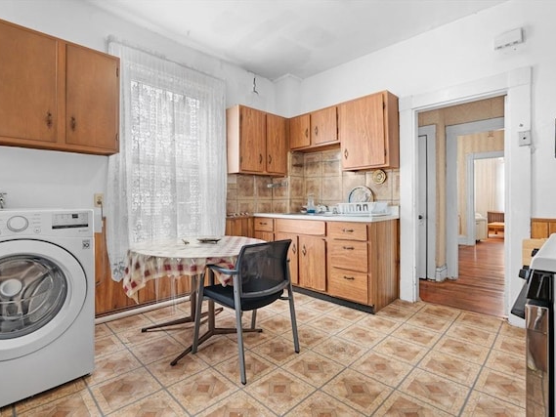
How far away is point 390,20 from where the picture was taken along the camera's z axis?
2838 mm

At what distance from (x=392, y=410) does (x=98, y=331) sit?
7.32 ft

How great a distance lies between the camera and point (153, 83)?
287 cm

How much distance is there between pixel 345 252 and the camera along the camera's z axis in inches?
115

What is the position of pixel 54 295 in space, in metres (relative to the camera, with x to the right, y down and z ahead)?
(-1.27, 0.50, 1.70)

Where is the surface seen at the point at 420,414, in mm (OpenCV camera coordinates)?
(696, 1007, 1464)

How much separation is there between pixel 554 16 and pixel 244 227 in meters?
3.37

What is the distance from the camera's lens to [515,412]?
146cm

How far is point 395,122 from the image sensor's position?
317 cm

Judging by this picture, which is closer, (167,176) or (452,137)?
(167,176)

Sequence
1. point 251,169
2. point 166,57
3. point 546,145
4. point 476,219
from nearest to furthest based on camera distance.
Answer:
point 546,145 < point 166,57 < point 251,169 < point 476,219

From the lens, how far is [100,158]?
8.53 feet

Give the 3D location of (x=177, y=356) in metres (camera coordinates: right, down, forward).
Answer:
(-0.68, 1.00, 2.00)

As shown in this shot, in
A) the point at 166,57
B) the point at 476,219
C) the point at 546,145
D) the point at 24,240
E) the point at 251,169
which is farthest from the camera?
the point at 476,219

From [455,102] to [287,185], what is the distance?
2102 mm

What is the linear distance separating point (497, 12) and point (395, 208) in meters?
1.91

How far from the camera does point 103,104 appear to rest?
2346 mm

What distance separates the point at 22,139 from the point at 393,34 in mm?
3363

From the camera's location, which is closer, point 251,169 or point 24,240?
point 24,240

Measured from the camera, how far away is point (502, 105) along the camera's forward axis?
365 cm

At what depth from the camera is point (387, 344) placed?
2.18m

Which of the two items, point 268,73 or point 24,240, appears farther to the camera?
point 268,73

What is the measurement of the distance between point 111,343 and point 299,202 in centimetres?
273
